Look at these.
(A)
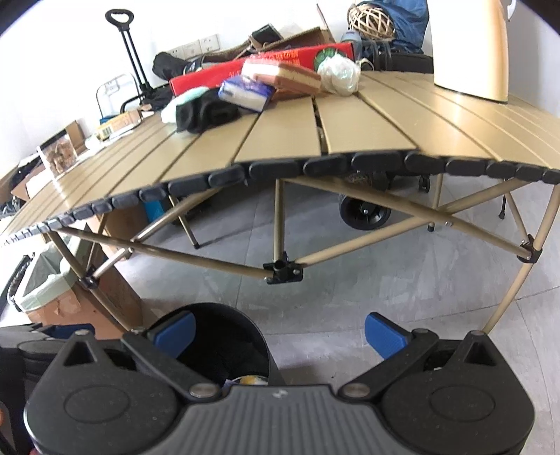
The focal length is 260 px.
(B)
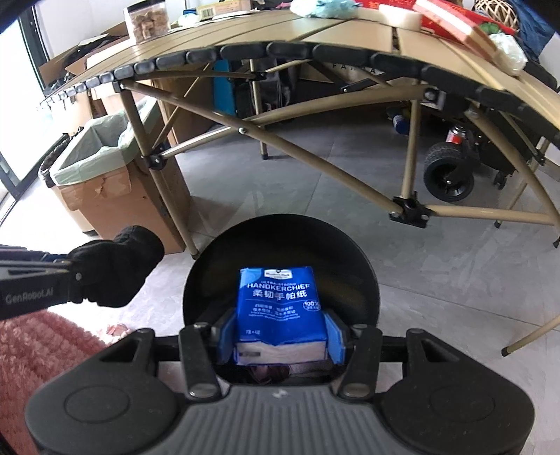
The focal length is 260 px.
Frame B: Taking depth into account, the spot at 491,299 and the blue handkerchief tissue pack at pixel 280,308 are 673 millimeters apart.
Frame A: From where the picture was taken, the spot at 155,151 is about 242 millimeters away.
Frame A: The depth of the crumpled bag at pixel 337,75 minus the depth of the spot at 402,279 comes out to -378 millimeters.
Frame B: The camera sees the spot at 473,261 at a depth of 581 millimeters.
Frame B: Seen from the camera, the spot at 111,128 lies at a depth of 516 millimeters.
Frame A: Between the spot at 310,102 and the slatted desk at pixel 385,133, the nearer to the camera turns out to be the slatted desk at pixel 385,133.
